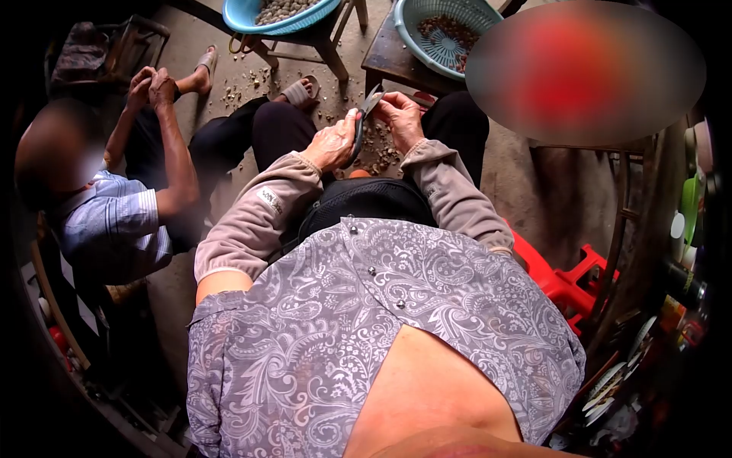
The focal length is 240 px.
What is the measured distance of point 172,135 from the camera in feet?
1.243

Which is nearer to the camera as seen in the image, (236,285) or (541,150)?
(236,285)

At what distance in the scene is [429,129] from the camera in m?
0.408

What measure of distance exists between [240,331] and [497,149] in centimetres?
100.2

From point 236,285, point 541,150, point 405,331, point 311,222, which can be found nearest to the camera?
point 405,331

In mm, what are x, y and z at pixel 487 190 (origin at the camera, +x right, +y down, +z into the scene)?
(494, -138, 835)

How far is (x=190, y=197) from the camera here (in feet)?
1.372

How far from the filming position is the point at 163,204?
1.174ft

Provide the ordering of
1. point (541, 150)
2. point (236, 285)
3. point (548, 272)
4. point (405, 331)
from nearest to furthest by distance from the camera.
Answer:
point (405, 331) → point (236, 285) → point (548, 272) → point (541, 150)

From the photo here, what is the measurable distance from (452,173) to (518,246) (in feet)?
1.675

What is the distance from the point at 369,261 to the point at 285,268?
0.092m

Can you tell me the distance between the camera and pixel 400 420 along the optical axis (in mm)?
119

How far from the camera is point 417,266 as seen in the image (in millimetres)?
259

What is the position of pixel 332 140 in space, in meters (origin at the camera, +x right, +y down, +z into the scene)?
(-0.053, -0.149, 0.397)

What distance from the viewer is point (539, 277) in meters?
0.525

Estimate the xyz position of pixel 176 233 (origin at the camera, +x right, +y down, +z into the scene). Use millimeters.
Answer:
(-546, 25, 530)

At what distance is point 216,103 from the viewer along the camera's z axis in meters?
0.790

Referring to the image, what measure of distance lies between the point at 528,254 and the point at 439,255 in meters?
0.582

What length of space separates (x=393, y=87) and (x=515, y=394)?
910 millimetres

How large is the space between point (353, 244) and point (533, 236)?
1000 mm

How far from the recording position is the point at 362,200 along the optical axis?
0.366 meters

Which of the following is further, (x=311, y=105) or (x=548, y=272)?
(x=311, y=105)
